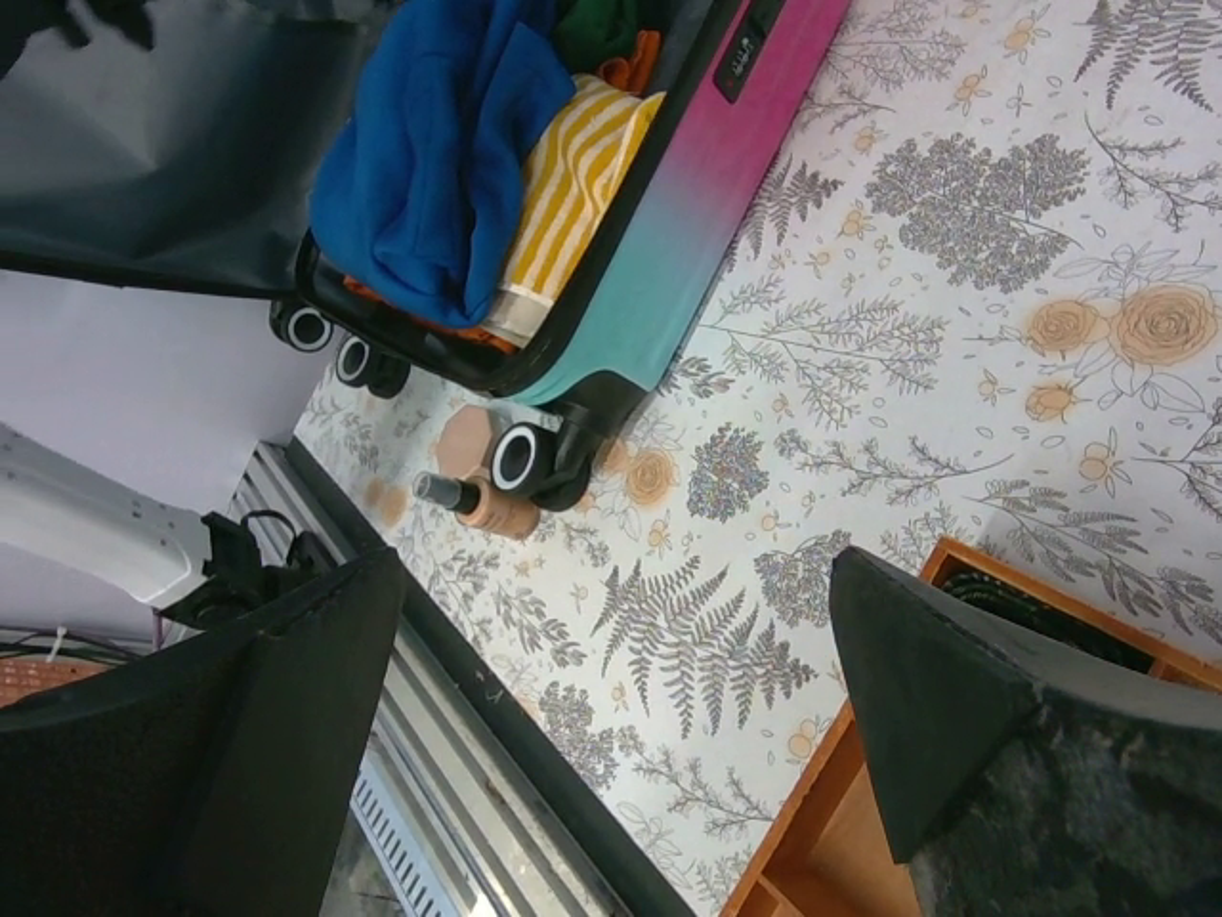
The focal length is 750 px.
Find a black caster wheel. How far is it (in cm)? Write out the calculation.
Position in the image: (298, 323)
Opposite edges: (269, 310), (328, 340)
Span in the image = √((328 − 269)² + (340 − 310)²) = 66 px
Physical span ≈ 6.9 cm
Distance = focal length × physical span / span in the image = 750 × 6.9 / 66 = 78.4 cm
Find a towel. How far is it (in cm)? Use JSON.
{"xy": [464, 81], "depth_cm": 47.8}
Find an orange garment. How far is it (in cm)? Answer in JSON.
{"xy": [625, 75], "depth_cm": 53.9}
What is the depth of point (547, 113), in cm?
50.3
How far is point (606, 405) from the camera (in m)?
0.496
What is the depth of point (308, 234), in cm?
70.3
